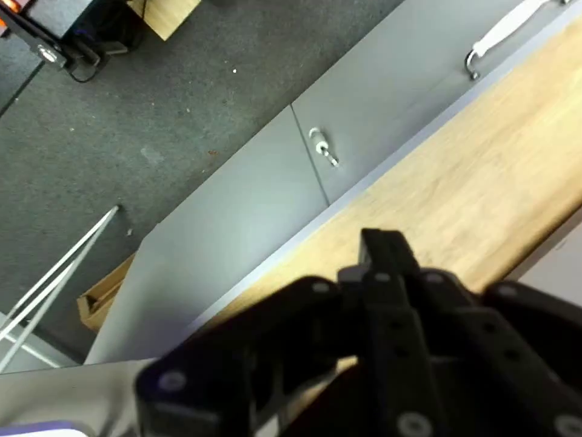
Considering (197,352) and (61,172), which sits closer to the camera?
(197,352)

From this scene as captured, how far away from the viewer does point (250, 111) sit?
1.47 m

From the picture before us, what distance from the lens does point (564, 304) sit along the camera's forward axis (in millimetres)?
115

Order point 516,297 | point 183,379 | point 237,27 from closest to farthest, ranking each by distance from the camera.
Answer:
1. point 183,379
2. point 516,297
3. point 237,27

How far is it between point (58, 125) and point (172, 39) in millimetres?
466

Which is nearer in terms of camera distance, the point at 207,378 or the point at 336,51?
the point at 207,378

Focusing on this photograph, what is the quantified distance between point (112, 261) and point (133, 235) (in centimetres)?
13.9

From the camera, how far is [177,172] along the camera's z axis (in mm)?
1534

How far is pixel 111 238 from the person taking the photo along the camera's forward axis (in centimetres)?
161.8

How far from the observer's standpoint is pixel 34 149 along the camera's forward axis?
1460 millimetres

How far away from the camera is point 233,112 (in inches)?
57.74

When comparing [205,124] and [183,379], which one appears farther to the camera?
[205,124]

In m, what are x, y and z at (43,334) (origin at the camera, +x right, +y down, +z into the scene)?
(-0.980, 0.461, 1.773)

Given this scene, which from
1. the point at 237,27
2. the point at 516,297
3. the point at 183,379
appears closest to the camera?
the point at 183,379

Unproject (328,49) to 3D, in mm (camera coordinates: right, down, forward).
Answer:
(120, -537, 1411)

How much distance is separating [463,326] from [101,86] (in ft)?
4.97

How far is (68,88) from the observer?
139.6 centimetres

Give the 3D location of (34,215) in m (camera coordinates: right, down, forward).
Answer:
(-0.887, -0.012, 1.543)

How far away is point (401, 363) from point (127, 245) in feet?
5.49

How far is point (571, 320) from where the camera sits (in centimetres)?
10.7

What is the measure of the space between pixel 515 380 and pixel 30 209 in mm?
1727

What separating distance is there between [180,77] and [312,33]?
0.44 m

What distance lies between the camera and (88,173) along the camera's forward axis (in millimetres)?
1508
